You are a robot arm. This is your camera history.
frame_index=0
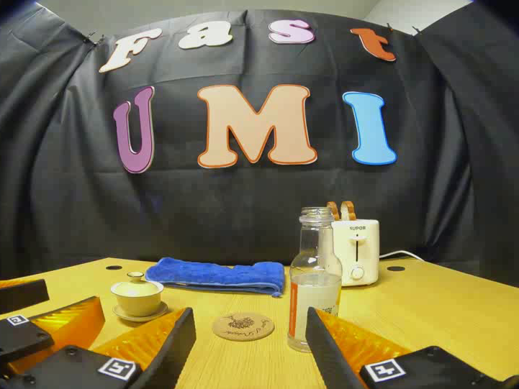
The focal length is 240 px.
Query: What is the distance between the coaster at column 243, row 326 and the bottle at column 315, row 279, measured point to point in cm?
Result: About 15.7 cm.
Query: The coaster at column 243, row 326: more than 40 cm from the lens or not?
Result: Nope.
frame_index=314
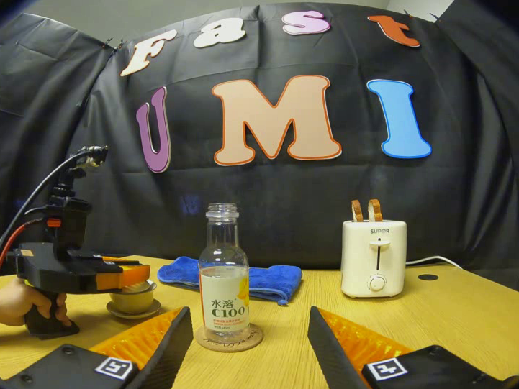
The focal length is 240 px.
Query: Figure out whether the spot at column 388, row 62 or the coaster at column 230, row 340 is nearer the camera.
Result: The coaster at column 230, row 340.
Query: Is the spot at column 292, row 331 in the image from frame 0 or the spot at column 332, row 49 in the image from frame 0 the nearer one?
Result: The spot at column 292, row 331 in the image from frame 0.
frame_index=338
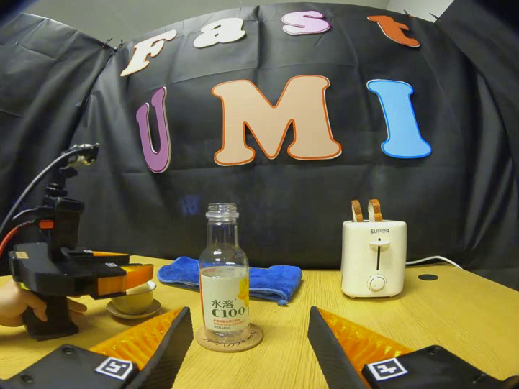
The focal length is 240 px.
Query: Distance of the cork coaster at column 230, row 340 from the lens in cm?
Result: About 23.9 cm.
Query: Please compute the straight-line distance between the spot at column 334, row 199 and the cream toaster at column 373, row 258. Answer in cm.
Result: About 26.5 cm.
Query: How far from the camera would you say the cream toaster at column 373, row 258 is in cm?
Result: About 36.5 cm.
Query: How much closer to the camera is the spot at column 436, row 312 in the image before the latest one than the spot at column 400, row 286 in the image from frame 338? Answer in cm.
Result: 9.9 cm.
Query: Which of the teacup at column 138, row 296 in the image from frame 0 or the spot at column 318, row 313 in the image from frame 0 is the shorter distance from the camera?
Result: The spot at column 318, row 313 in the image from frame 0.
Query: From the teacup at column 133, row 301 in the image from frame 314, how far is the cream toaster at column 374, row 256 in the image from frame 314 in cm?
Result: About 41.3 cm.
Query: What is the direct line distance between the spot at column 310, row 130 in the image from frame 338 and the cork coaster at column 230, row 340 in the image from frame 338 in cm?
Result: About 59.5 cm.
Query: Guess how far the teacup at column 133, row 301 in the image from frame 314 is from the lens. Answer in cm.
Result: About 26.5 cm.
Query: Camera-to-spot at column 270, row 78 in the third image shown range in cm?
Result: About 65.3 cm.
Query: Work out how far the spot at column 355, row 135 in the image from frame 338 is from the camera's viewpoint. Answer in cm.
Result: About 59.0 cm.
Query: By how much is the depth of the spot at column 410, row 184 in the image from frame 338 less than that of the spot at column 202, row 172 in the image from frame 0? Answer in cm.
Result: 14.4 cm.
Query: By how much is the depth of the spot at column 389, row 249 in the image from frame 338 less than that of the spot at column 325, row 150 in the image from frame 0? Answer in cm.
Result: 32.1 cm.
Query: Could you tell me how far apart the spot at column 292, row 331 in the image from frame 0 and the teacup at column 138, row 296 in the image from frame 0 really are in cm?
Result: About 21.6 cm.
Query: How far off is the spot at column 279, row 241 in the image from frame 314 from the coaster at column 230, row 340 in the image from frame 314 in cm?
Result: About 42.1 cm.
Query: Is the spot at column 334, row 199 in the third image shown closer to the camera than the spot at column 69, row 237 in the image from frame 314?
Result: Nope.
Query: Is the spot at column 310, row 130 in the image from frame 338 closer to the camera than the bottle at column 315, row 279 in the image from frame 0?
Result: Nope.
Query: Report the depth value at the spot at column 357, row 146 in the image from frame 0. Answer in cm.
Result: About 67.4 cm.
